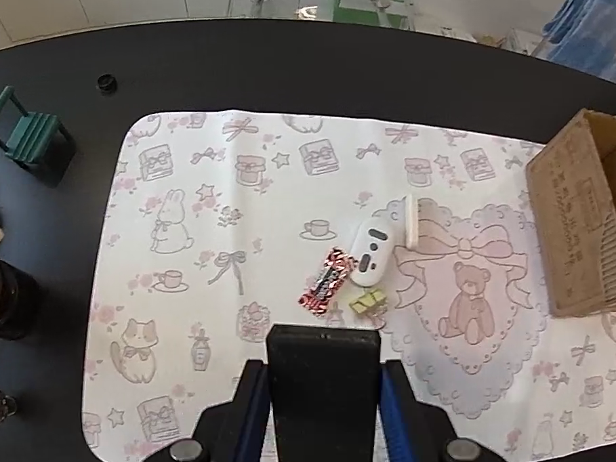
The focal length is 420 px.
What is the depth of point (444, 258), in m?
0.43
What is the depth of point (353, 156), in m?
0.45
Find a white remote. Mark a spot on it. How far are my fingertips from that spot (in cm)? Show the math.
Where the fingertips would meet: pixel (322, 373), depth ≈ 13.1 cm
White remote: pixel (373, 245), depth ≈ 40.9 cm
Ahead = object depth − fingertip depth = 40.9 − 13.1 = 27.8 cm
Right of the fingertips ≈ 4.9 cm
Down from the fingertips ≈ -5.3 cm
Total distance = √(ahead² + right² + down²) = √(27.8² + 4.9² + (-5.3)²) = 28.7 cm
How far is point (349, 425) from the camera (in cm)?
12.3
